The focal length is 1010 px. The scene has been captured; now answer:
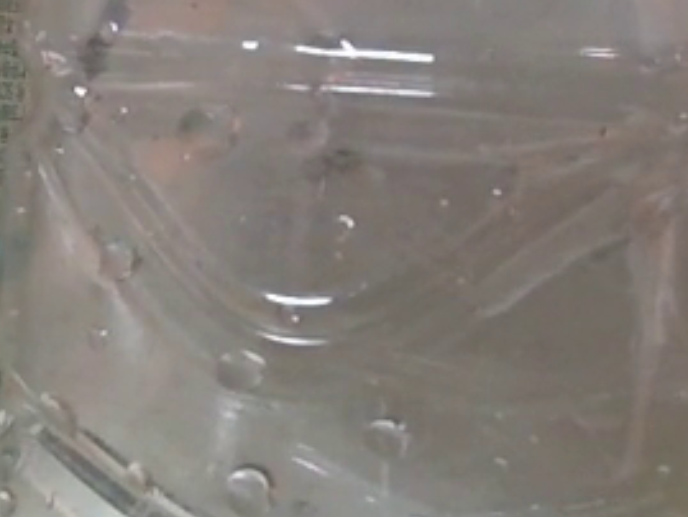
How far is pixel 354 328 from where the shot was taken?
83mm

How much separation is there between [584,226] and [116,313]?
0.04 meters

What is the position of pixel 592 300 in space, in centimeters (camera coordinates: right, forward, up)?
(2.1, 8.5, -0.3)

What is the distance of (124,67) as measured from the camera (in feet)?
0.28

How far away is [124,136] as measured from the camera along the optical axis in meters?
0.09

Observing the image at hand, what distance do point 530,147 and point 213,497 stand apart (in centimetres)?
3.9

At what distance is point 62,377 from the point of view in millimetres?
91

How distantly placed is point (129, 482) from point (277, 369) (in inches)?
0.66

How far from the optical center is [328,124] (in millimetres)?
82

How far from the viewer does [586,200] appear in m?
0.08

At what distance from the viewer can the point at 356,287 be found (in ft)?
0.27

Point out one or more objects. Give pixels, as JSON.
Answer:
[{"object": "clear red-labelled plastic bottle", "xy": [397, 277]}]

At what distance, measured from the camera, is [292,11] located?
3.15 inches

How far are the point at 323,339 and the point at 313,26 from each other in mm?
25

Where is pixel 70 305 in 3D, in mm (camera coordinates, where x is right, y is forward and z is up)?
(-24, 90, -4)
